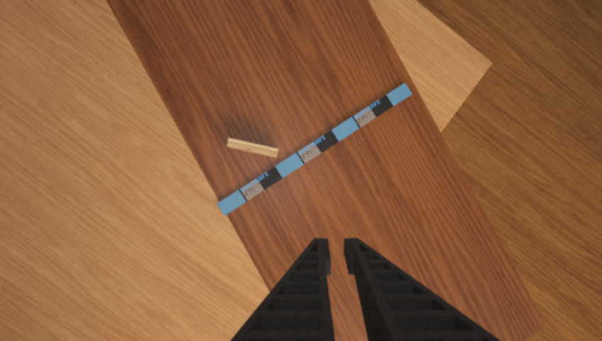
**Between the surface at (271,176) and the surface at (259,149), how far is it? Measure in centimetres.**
4.2 centimeters.

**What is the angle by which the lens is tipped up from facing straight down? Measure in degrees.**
5°.

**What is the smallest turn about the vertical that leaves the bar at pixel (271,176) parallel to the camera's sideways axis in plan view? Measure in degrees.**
33°.

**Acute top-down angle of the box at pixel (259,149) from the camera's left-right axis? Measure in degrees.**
12°.

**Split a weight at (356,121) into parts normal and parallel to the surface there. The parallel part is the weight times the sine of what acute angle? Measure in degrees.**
0°.

